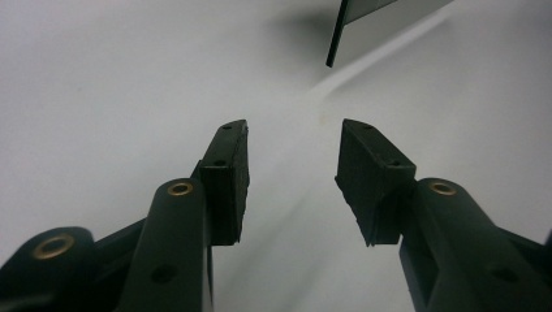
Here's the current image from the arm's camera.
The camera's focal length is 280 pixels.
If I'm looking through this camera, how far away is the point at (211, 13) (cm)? Looks like 21.9 centimeters.
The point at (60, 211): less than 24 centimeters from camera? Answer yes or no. Yes
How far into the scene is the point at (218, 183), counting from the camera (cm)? It's about 8.1 centimeters away.
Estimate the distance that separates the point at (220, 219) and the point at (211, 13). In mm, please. Somewhere around 190 millimeters.
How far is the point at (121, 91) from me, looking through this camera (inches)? Looks like 6.8 inches.
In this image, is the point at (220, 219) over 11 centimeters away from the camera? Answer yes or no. No
